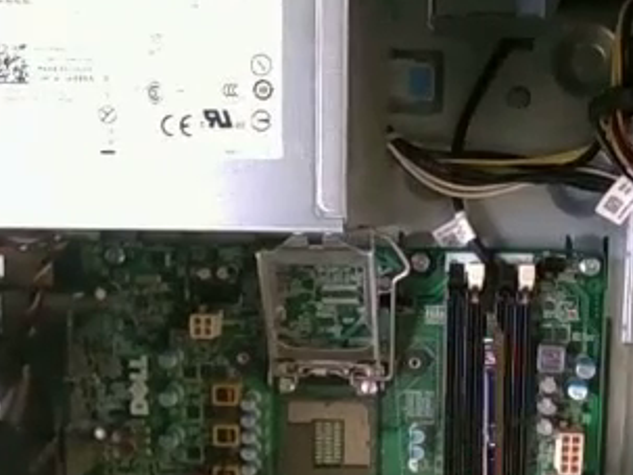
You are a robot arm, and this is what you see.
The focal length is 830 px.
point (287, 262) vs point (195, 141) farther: point (287, 262)
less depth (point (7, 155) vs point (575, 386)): point (7, 155)
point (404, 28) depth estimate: 36 centimeters
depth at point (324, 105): 21 centimeters
